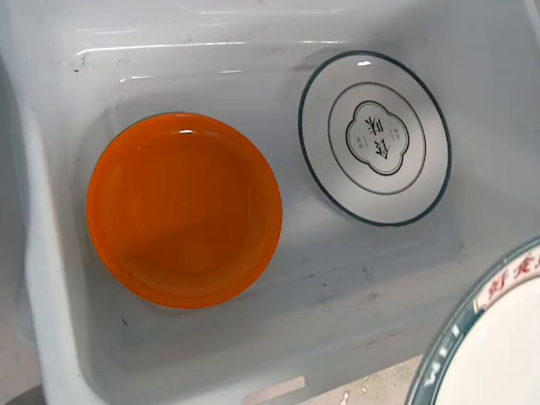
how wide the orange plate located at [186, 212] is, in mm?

150 mm

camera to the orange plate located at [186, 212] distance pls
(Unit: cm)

37.6 cm

